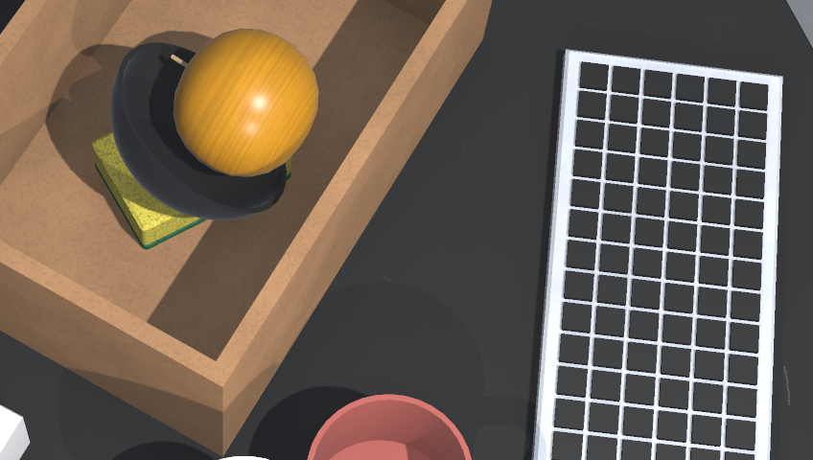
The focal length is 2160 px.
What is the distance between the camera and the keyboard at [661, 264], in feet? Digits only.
4.0
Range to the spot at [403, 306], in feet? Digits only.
4.0
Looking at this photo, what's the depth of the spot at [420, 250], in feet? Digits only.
4.0
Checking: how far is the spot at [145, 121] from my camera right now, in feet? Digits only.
3.9
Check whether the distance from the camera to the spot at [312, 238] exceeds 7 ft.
no
